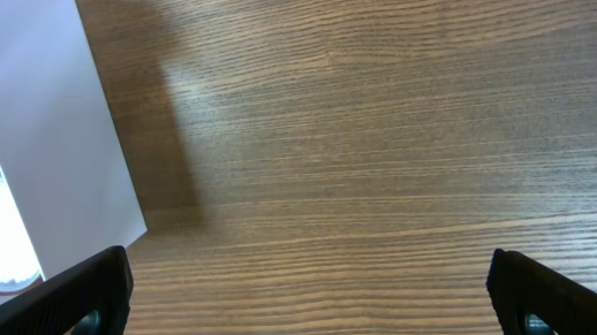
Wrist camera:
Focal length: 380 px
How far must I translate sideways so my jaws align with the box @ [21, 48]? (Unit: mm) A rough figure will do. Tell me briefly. Approximately 178 mm to the left.
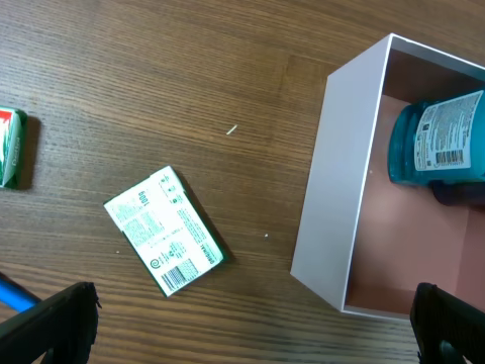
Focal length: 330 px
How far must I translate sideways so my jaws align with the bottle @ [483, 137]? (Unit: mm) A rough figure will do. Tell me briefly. Approximately 156 mm to the right.
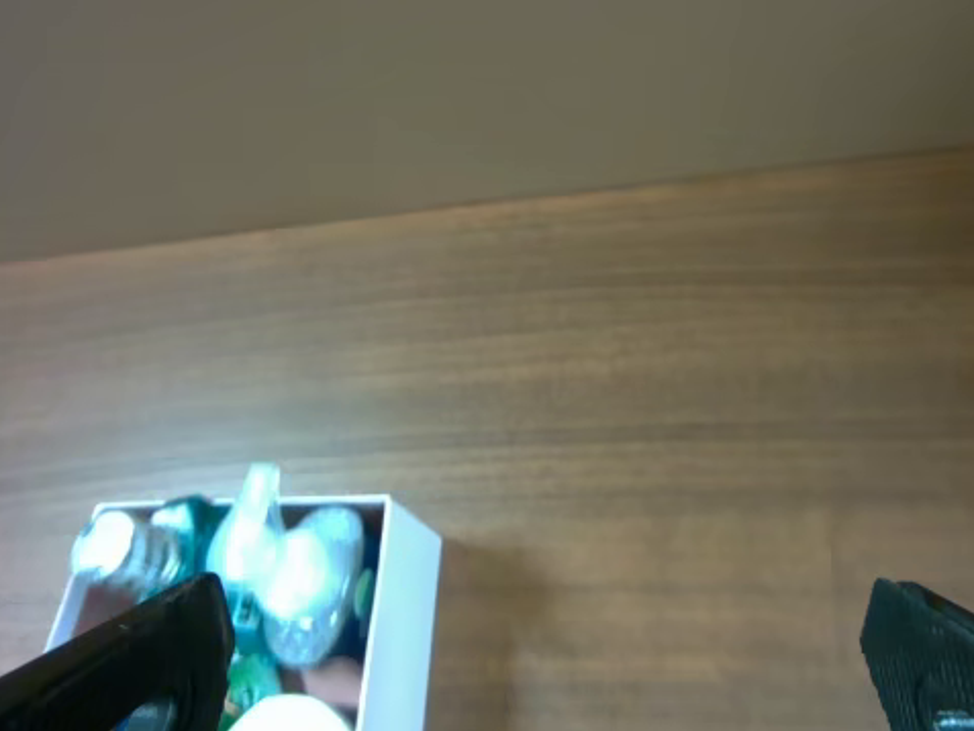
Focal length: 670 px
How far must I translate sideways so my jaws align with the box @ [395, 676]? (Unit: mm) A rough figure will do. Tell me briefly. Approximately 91 mm to the left.
